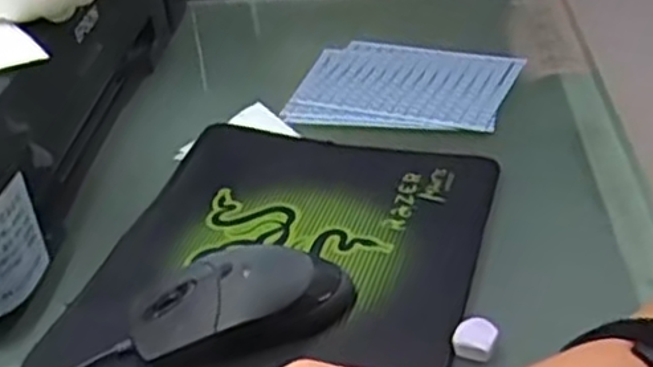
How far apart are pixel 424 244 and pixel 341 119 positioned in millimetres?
155

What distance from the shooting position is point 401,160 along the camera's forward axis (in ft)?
1.84

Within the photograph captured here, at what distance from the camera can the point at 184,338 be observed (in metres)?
0.40

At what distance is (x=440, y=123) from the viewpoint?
0.59 metres

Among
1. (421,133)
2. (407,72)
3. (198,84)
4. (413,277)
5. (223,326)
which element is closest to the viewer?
(223,326)

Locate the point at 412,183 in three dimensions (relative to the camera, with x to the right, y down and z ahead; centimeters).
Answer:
(5.4, 0.0, 52.9)

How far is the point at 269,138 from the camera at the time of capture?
590 millimetres

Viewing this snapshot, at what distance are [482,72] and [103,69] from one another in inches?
11.19

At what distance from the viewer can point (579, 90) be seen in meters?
0.62

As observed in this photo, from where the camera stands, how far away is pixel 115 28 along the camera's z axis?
644mm

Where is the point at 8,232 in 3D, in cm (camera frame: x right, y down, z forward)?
(-16.2, 2.5, 43.1)

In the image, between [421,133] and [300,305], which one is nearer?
[300,305]

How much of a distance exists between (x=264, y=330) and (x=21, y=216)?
0.479 ft

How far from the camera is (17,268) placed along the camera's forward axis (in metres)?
0.44

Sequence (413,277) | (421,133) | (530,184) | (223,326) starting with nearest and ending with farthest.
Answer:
(223,326) → (413,277) → (530,184) → (421,133)

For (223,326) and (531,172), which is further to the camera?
(531,172)

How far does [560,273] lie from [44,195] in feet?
0.96

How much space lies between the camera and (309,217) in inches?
19.90

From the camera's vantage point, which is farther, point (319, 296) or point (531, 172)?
point (531, 172)

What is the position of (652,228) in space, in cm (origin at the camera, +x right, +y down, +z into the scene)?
(18.6, 2.6, 47.8)

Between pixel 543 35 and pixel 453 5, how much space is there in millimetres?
133

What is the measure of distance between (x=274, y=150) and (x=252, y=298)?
0.651 feet

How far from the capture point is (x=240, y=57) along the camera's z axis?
904 millimetres
